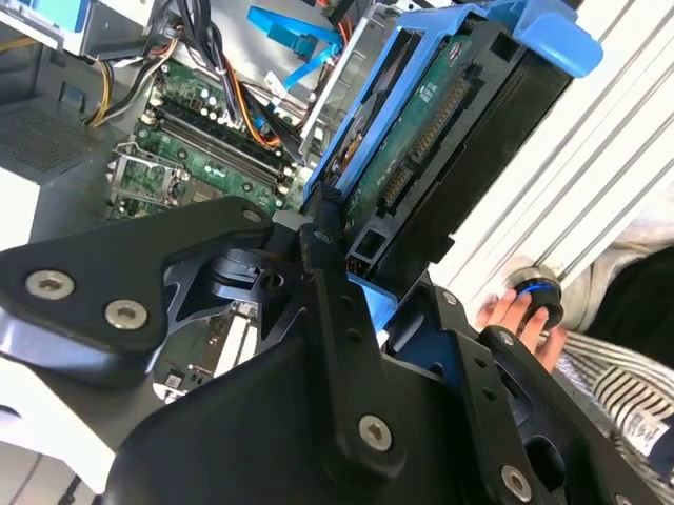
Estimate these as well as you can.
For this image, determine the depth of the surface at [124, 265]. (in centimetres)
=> Approximately 7.9 centimetres.
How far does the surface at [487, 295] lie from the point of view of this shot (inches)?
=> Its depth is about 21.4 inches.
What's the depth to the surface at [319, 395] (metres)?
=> The surface at [319, 395] sits about 0.072 metres away.
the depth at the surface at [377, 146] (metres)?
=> 0.140 metres.
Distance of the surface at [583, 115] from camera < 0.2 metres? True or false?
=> False
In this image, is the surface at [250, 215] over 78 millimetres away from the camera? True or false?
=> True
